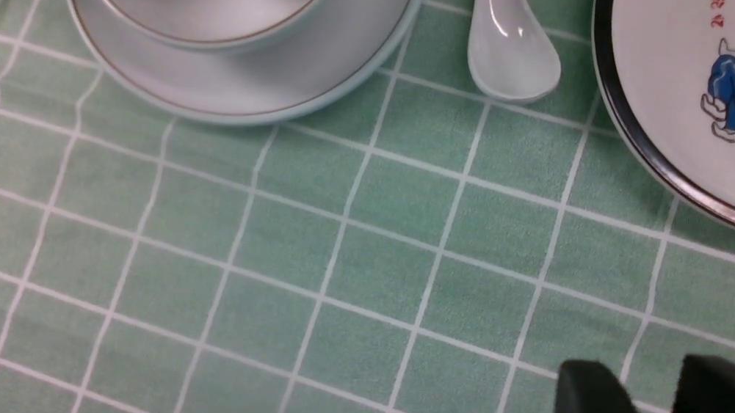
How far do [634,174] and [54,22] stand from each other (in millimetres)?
303

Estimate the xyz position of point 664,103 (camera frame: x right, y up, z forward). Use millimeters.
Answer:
(139, 48, 310)

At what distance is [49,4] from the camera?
0.361 m

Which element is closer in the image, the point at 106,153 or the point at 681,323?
the point at 681,323

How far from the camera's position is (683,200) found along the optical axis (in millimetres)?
293

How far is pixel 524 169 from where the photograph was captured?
318 mm

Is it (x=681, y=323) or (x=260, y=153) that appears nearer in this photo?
(x=681, y=323)

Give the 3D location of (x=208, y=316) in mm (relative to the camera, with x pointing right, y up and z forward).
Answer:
(-78, -54, 327)

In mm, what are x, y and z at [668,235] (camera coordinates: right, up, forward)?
(140, -13, 306)

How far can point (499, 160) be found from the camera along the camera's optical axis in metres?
0.321

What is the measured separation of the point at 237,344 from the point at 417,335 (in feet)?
0.286

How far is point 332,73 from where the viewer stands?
31.9 cm

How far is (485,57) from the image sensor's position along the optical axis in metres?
0.311

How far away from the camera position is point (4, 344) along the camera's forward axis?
338 millimetres

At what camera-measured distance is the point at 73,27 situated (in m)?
0.358

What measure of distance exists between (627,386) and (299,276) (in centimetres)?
16.2

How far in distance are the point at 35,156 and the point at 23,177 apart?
0.47 inches

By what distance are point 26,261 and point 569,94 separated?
0.282 metres

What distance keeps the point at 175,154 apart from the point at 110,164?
34 mm

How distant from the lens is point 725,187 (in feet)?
0.977

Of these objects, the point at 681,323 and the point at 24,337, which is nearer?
the point at 681,323
